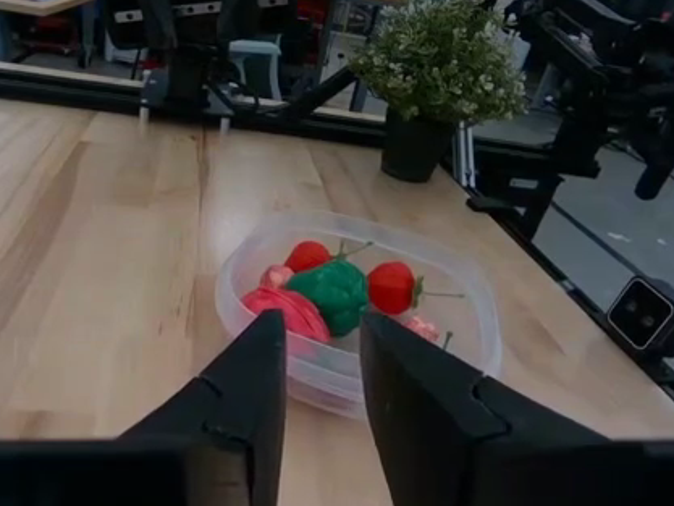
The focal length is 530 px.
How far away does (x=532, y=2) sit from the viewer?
75.8cm

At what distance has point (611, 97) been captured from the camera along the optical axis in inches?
30.59

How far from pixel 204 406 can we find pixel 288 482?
0.218 meters

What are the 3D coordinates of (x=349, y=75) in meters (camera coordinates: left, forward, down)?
(-0.015, 0.710, -0.240)

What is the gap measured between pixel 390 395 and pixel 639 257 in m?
3.263

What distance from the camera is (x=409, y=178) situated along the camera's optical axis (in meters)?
0.695

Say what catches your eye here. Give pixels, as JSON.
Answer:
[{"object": "tupperware", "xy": [356, 309]}]

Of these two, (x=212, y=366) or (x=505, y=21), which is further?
(x=505, y=21)

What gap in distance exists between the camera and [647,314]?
425 millimetres

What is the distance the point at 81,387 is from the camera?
0.906 ft

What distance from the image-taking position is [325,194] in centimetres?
59.8

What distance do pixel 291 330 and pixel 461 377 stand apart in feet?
0.715

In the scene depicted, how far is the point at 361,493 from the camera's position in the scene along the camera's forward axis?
26.7 cm

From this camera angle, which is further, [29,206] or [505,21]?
[505,21]

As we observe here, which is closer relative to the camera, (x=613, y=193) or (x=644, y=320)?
(x=644, y=320)

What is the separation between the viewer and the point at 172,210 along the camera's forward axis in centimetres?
47.8

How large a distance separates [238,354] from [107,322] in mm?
280

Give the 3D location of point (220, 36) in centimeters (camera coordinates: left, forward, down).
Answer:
(11.2, 48.8, -20.7)
